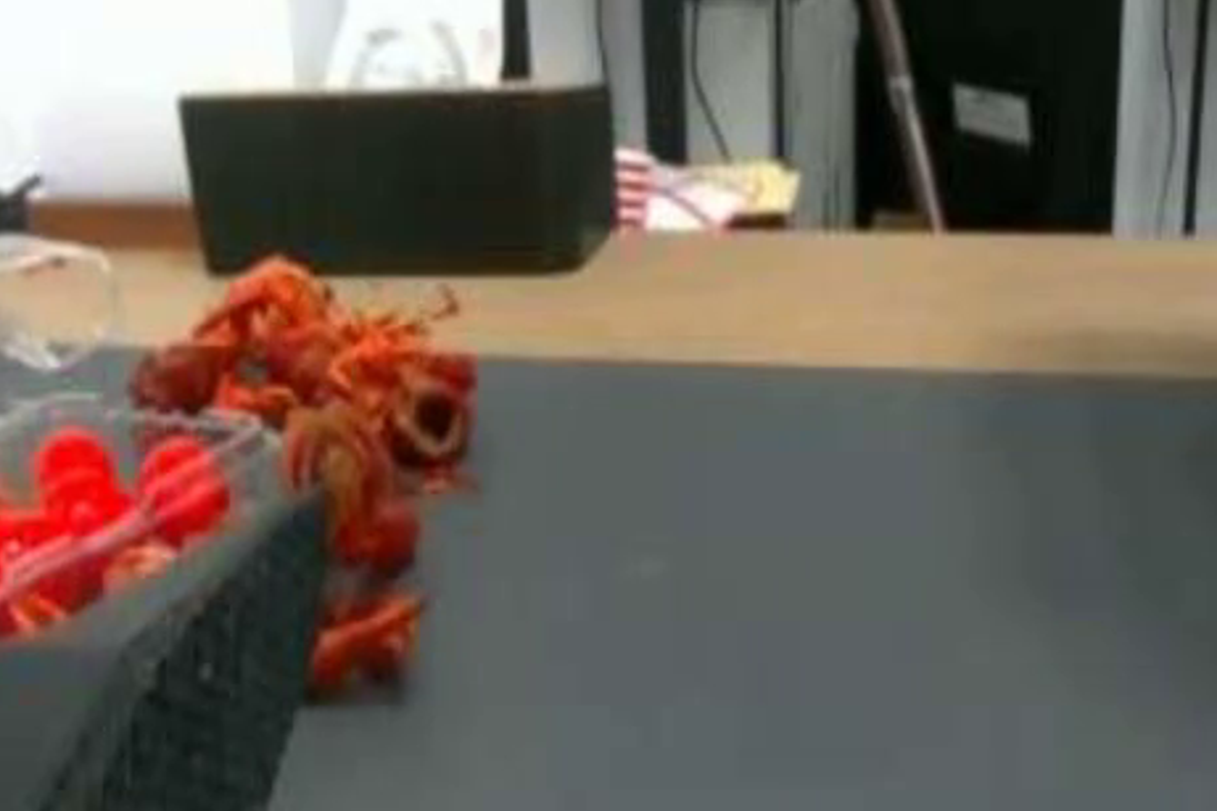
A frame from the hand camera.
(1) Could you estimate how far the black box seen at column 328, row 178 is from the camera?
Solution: 29.0 in
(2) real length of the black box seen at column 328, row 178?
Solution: 9.6 in
